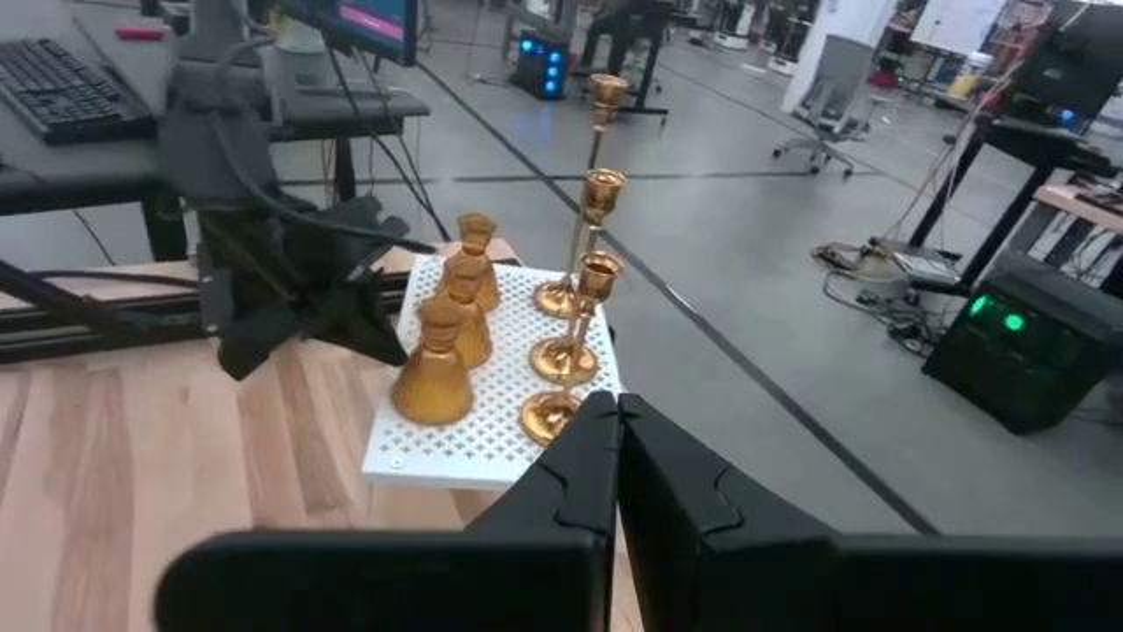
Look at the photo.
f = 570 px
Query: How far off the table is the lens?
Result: 19.2 inches
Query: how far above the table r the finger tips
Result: 16.3 inches
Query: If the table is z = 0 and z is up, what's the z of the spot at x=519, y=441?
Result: 5.5 inches
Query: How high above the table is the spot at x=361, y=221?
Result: 11.0 inches
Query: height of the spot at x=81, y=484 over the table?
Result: 0.0 inches
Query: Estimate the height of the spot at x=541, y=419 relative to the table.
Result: 5.9 inches
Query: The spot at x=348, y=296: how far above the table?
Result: 8.7 inches
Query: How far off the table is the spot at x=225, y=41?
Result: 14.4 inches
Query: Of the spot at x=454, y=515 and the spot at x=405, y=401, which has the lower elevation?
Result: the spot at x=454, y=515
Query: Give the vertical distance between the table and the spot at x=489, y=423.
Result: 5.5 inches
